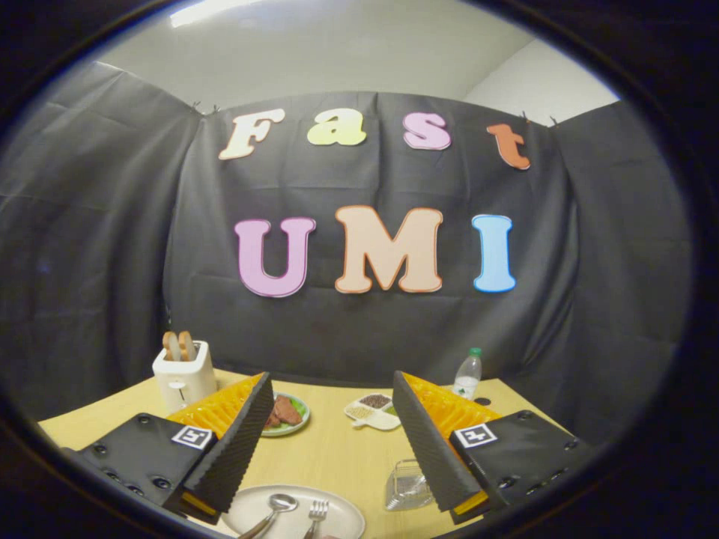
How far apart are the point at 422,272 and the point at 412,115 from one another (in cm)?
71.9

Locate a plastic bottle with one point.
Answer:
(468, 373)

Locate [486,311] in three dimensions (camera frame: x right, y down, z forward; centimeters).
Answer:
(42.7, 15.3, 73.2)

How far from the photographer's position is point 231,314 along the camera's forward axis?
2.520 feet

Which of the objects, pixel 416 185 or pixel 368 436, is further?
pixel 416 185

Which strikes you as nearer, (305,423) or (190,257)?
(305,423)

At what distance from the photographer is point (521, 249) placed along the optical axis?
732 mm

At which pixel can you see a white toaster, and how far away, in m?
(183, 376), 0.383 m

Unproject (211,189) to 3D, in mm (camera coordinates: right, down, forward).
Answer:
(-573, -375, 794)

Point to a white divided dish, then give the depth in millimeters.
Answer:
(372, 411), 531 millimeters

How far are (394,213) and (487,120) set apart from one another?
2.305ft

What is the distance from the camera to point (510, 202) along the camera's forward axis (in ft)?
2.429

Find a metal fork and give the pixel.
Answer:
[317, 513]

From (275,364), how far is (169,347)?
15.74 inches

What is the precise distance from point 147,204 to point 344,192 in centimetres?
82.7

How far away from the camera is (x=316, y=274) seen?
763 mm

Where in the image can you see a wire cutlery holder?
(407, 484)

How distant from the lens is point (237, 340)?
30.17 inches

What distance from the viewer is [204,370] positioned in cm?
43.9

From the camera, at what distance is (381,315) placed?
75.3 cm

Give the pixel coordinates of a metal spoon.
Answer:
[278, 505]

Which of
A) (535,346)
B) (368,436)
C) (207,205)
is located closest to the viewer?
(368,436)

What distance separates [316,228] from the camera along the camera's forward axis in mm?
768
